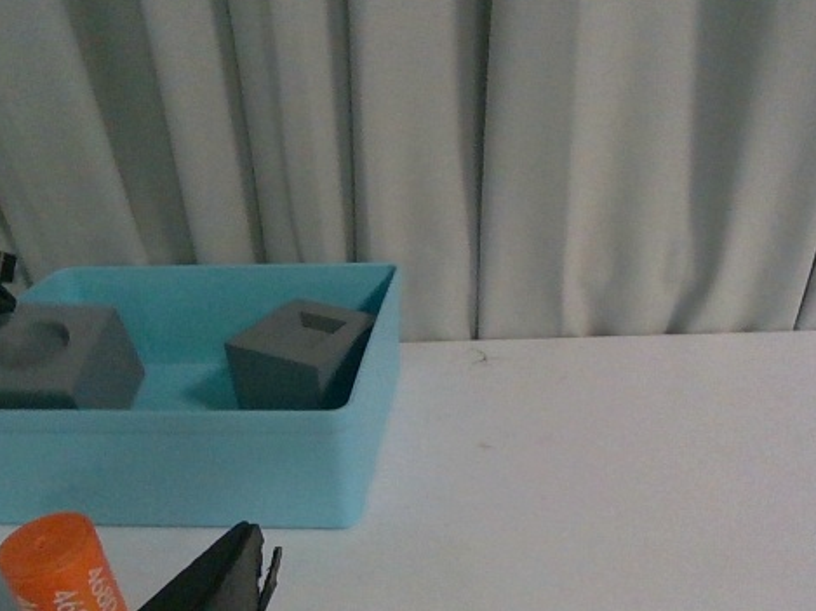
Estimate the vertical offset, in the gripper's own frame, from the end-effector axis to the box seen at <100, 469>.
20.9 cm down.
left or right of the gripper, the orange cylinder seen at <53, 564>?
Left.
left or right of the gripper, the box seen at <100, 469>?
Left.
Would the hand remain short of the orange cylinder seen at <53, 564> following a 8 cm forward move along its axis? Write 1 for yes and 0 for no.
1
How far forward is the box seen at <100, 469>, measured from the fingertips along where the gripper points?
27.9 cm.
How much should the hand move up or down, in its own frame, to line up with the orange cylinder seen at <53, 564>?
18.7 cm down.
